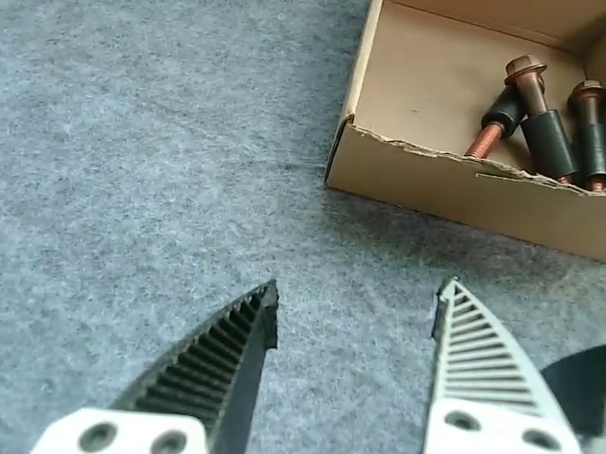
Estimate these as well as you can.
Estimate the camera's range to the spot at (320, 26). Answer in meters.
That's 0.259 m.
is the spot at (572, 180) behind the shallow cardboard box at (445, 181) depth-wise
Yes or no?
Yes.
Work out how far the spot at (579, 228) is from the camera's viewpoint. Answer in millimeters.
It's roughly 189 mm from the lens.
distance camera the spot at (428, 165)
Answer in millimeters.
Around 172 mm.
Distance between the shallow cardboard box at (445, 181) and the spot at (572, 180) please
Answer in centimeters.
Around 9.2 cm, point to point.
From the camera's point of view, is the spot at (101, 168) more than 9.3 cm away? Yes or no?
Yes.
